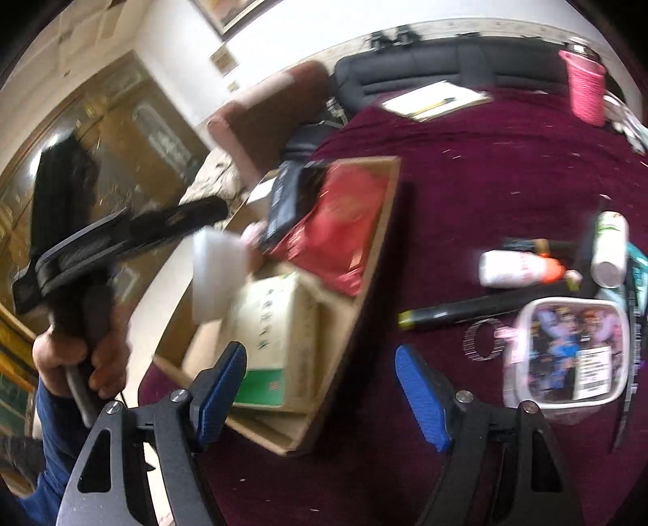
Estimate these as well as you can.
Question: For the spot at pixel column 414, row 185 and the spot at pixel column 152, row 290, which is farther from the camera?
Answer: The spot at pixel column 152, row 290

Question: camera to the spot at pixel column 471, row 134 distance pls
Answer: 27.8 cm

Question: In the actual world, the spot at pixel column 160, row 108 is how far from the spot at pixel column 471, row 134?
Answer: 333.8 cm

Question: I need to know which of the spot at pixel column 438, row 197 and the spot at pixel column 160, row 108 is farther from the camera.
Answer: The spot at pixel column 160, row 108

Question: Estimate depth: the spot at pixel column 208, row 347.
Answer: 24.5 cm

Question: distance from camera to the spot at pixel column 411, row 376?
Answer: 9.2 cm

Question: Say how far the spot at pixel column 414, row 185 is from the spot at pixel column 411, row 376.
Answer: 24.2 cm

